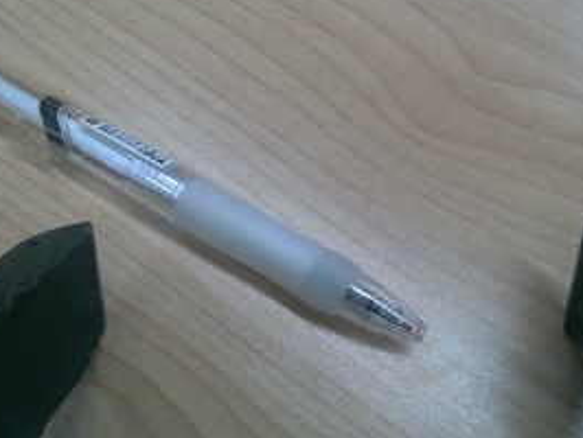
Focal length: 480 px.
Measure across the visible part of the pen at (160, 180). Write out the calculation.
Real size ~ 1.1 cm
Edge pixels: (148, 204), (172, 160)
Size in pixels = sqrt((172 - 148)**2 + (204 - 160)**2) = 50 px
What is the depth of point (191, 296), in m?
0.099
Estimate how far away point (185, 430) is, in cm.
8.7
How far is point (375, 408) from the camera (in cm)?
8.9
